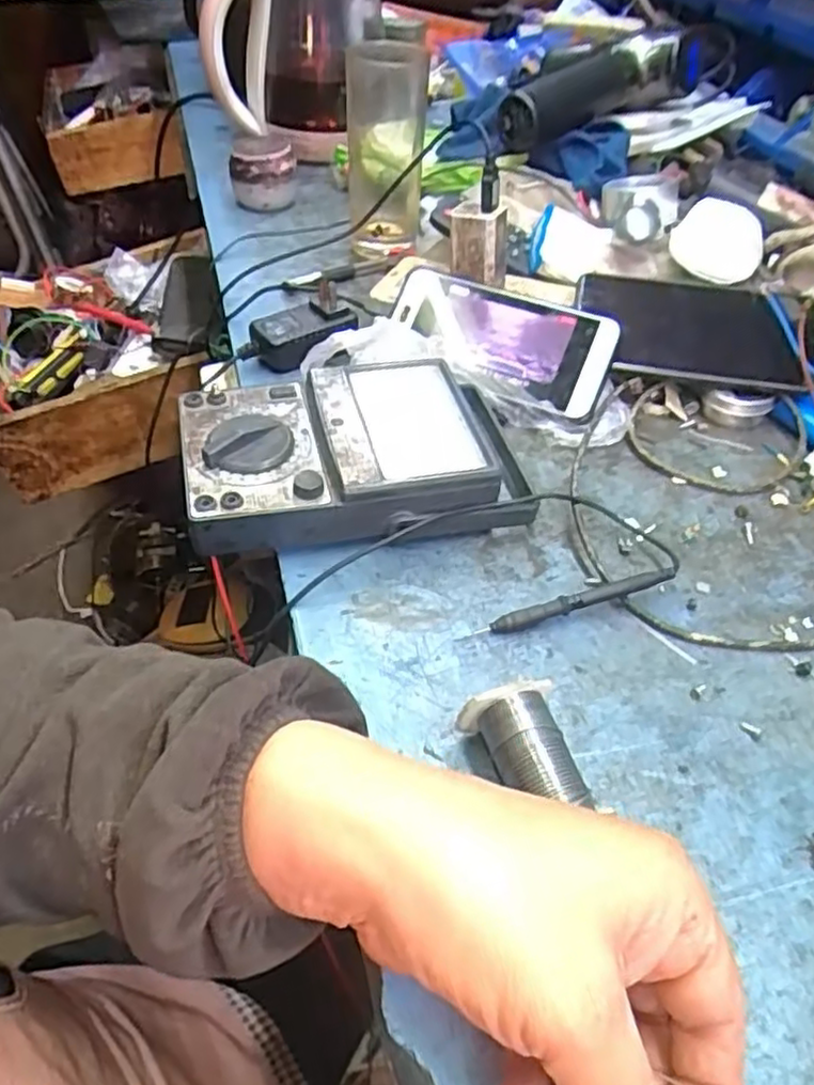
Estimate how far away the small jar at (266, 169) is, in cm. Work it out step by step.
Opposite edges: (263, 136), (263, 213)
Real size across the view ≈ 7.3 cm
Apparent size = 213 - 136 = 77 px
Focal length ≈ 750 px
Depth = focal length × real size / apparent size = 750 × 7.3 / 77 = 71.1 cm
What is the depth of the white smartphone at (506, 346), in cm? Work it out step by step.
Opposite edges: (396, 301), (607, 376)
Real size across the view ≈ 15.1 cm
Apparent size = √((607 - 396)² + (376 - 301)²) = 224 px
Depth = focal length × real size / apparent size = 750 × 15.1 / 224 = 50.6 cm
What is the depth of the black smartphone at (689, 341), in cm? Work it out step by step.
Opposite edges: (575, 307), (786, 338)
Real size across the view ≈ 14.3 cm
Apparent size = √((786 - 575)² + (338 - 307)²) = 213 px
Depth = focal length × real size / apparent size = 750 × 14.3 / 213 = 50.4 cm
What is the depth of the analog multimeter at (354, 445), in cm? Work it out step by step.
Opposite edges: (182, 472), (503, 434)
Real size across the view ≈ 18.6 cm
Apparent size = √((503 - 182)² + (472 - 434)²) = 323 px
Depth = focal length × real size / apparent size = 750 × 18.6 / 323 = 43.2 cm
